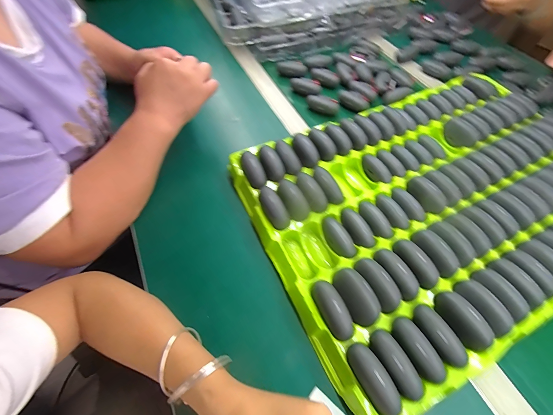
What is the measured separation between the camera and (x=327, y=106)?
1.727ft

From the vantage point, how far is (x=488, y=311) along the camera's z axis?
30.5 centimetres

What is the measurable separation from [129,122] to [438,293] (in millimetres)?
456

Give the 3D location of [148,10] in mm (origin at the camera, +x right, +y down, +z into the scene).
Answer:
(-415, -639, 862)

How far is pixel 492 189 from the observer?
407 mm

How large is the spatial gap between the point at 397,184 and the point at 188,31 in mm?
945

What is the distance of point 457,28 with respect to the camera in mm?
698

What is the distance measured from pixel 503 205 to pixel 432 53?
430mm

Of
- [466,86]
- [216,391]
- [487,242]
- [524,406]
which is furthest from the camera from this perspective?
[466,86]

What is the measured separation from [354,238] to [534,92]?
0.555m

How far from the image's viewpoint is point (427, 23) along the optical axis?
2.273ft

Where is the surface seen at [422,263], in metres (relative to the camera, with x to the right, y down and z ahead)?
(0.180, 0.069, 0.327)

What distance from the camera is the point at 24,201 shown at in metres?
0.280

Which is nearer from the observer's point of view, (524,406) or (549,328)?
(524,406)

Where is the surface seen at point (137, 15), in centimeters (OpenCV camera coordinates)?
(-44.8, -62.0, 85.8)

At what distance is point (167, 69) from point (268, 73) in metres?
0.304

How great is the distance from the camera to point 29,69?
34.2 centimetres

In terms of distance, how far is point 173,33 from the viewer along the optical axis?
37.47 inches

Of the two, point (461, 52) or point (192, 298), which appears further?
point (461, 52)

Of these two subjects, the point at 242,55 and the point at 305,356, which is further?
the point at 242,55

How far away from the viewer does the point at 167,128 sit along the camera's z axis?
0.388 meters

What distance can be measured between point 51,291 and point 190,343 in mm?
160

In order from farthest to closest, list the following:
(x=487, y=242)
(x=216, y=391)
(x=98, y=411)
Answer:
(x=98, y=411)
(x=487, y=242)
(x=216, y=391)
